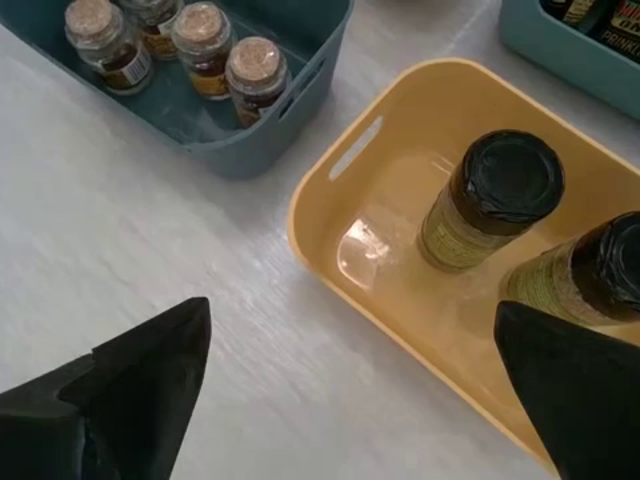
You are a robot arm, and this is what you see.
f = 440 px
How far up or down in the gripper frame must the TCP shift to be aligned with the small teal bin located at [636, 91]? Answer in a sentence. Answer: Move 4.9 cm up.
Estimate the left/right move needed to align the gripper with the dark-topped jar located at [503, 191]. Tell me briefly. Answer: Looks like 6.9 cm right.
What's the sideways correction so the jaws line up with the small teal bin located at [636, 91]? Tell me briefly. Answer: Roughly 19.4 cm right.
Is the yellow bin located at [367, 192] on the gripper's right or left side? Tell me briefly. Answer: Right.
